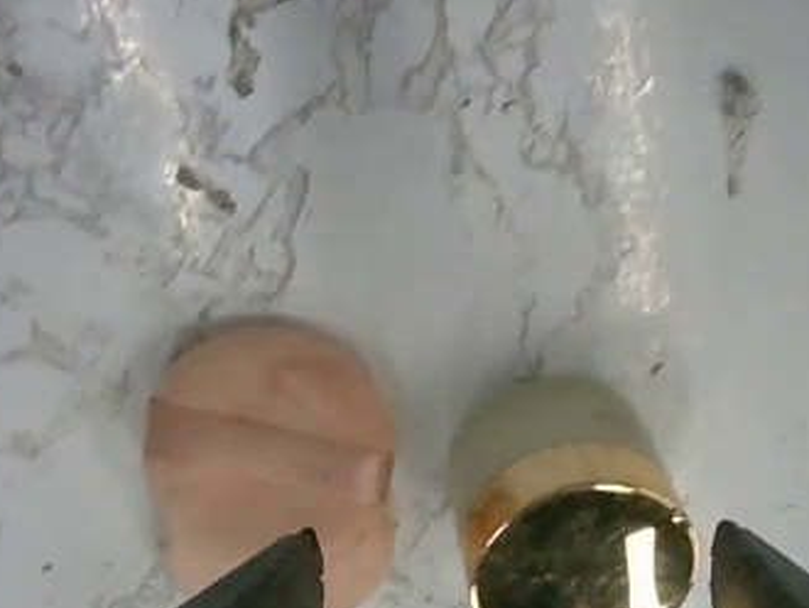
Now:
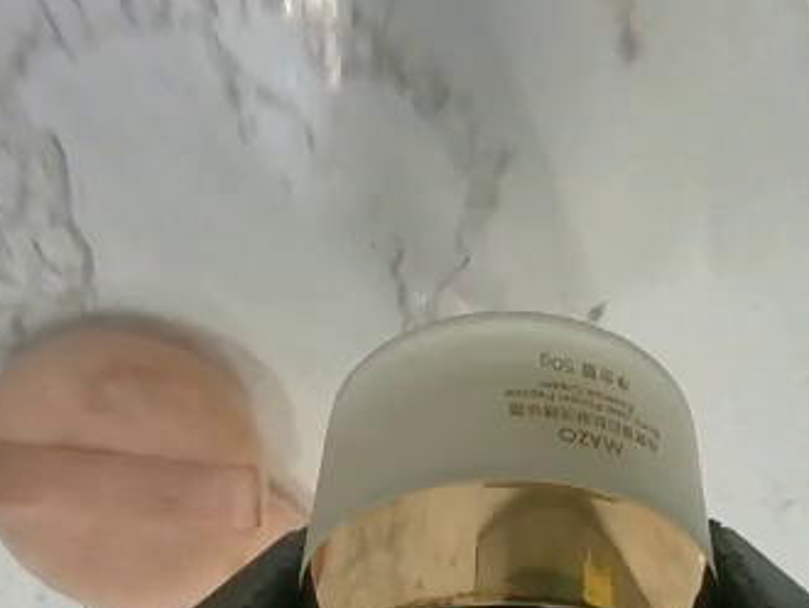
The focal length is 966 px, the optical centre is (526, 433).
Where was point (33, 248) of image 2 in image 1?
[247, 254]
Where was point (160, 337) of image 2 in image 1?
[324, 341]
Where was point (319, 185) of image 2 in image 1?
[494, 243]
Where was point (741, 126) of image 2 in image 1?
[786, 251]
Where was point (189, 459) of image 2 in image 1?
[345, 442]
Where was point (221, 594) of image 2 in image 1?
on the gripper
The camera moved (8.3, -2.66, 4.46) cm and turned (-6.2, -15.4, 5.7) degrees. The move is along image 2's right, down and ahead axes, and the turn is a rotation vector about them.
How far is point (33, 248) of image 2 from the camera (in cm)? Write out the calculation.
Match in image 1: (247, 254)
Lens distortion: small
Corrected for the turn = (247, 254) rotated by (6.2, 15.4, -5.7) degrees = (489, 169)
Shift in x = 489 - 33 = 456 px
Pixels from centre = 489 - 526 = -37 px
Depth = (focal length * move right - pixels from centre * move ahead) / shift = (966 * 8.3 - (-37) * 4.46) / 456 = (8017.8 - (-165.02)) / 456 = 8182.82 / 456 = 17.9 cm
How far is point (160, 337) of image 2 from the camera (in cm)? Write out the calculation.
Match in image 1: (324, 341)
Lens distortion: small
Corrected for the turn = (324, 341) rotated by (6.2, 15.4, -5.7) degrees = (572, 244)
Shift in x = 572 - 160 = 412 px
Pixels from centre = 572 - 526 = 46 px
Depth = (focal length * move right - pixels from centre * move ahead) / shift = (966 * 8.3 - 46 * 4.46) / 412 = (8017.8 - 205.16) / 412 = 7812.64 / 412 = 19.0 cm
